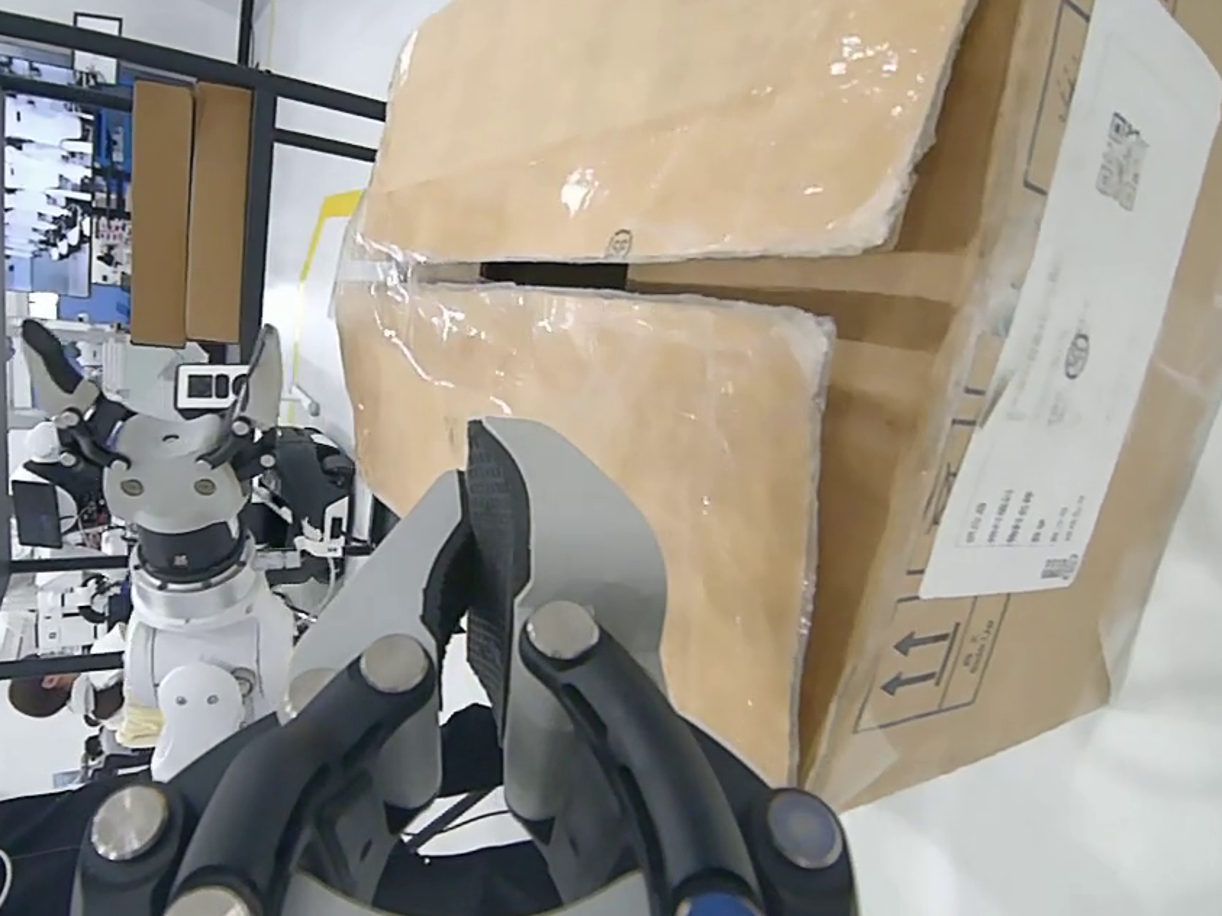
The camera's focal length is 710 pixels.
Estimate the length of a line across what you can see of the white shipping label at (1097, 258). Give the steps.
Real size ≈ 13.0 cm
Opposite edges: (1000, 591), (1169, 14)
Apparent size = √((1169 - 1000)² + (591 - 14)²) = 601 px
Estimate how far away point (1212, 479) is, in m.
0.207
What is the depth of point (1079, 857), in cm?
23.9
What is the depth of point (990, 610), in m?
0.162
